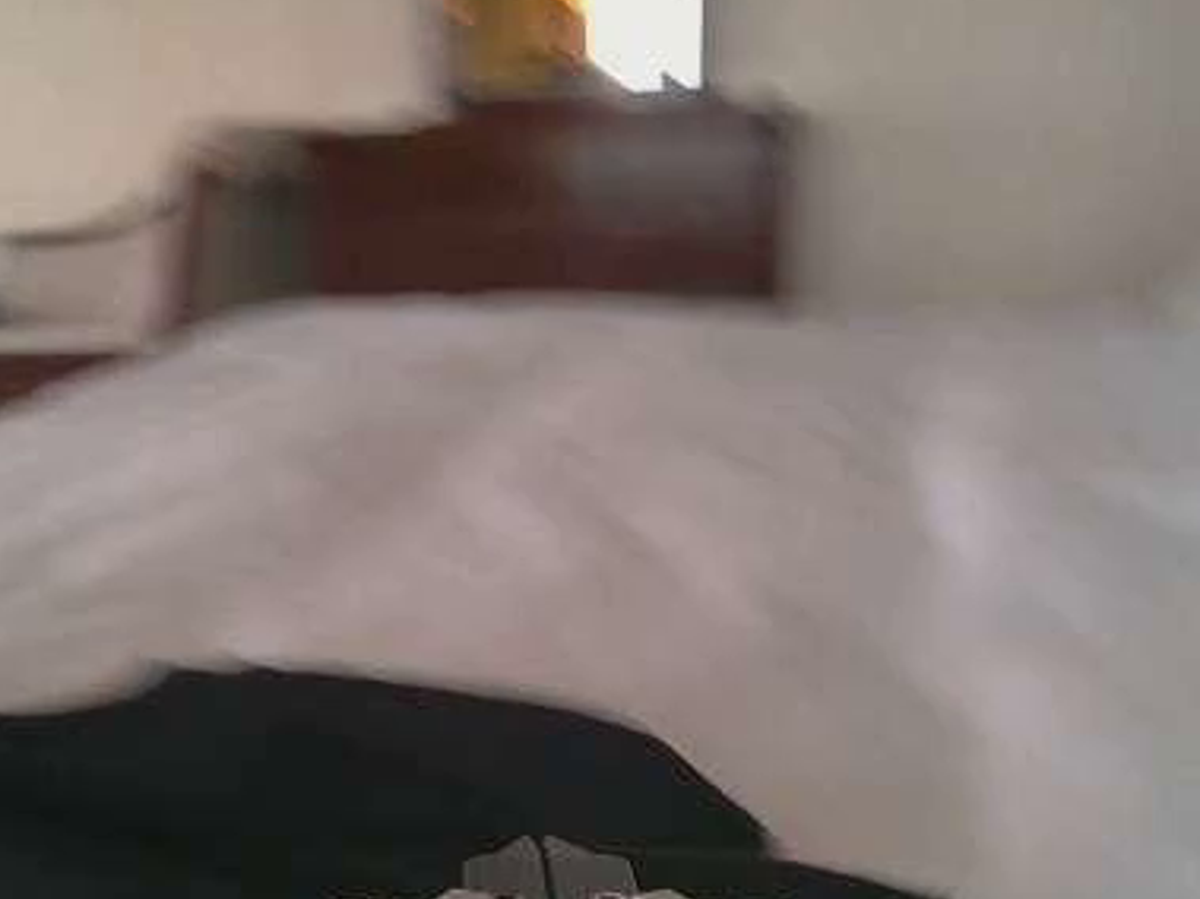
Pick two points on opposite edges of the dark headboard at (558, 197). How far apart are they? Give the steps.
True span: about 109.9 cm
Endpoints: (308, 197), (783, 197)
Span in pixels = 783 - 308 = 475 px
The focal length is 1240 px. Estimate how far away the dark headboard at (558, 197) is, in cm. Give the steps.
Depth = focal length * true span / span in pixels = 1240 * 109.9 / 475 = 286.9 cm
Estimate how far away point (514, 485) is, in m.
0.701
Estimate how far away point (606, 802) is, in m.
0.346
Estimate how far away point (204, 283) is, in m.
2.882
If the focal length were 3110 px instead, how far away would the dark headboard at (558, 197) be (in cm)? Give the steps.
Depth = focal length * true span / span in pixels = 3110 * 109.9 / 475 = 719.6 cm
